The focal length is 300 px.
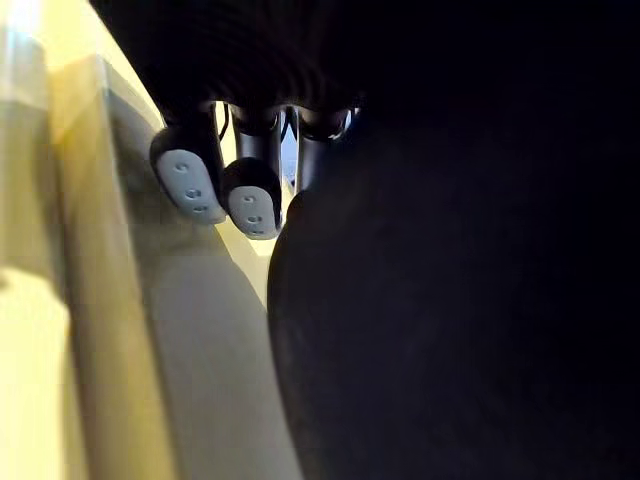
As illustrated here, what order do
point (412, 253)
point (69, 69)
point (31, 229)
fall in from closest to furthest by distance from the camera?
point (412, 253), point (31, 229), point (69, 69)

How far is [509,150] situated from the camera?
0.159ft

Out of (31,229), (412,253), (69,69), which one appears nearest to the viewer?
(412,253)

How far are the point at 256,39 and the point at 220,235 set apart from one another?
0.087 m

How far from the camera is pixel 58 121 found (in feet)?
0.337

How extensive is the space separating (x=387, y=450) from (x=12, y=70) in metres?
0.149

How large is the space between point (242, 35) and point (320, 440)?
10.3 cm

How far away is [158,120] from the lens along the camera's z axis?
0.120 m

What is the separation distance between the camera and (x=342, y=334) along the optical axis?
73mm

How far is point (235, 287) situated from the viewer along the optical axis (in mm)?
134

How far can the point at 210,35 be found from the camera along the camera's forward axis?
67 millimetres

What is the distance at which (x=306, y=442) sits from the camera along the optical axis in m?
0.086

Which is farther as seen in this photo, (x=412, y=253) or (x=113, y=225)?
(x=113, y=225)

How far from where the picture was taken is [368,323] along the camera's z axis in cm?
6.6

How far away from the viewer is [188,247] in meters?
0.115

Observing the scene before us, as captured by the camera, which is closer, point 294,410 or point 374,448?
point 374,448

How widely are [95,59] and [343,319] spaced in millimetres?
132

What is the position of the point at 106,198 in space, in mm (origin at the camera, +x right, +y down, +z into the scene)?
(-68, -17, 94)

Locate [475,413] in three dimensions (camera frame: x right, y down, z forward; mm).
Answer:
(25, 27, 51)

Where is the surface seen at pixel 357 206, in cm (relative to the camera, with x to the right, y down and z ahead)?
(0.8, -1.1, 7.2)

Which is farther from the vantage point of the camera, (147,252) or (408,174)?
(147,252)

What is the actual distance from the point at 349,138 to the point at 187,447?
96 millimetres

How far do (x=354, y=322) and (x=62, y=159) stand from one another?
0.357 ft
